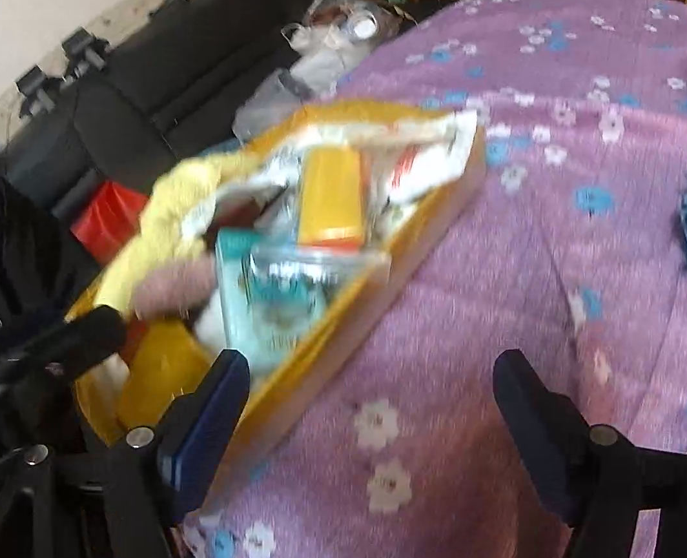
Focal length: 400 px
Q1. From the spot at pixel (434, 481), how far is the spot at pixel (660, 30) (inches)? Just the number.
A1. 23.4

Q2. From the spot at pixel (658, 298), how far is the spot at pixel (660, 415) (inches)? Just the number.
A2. 2.8

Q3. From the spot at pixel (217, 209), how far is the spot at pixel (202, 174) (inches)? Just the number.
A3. 1.4

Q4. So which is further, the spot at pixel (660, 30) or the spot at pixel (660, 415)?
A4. spot at pixel (660, 30)

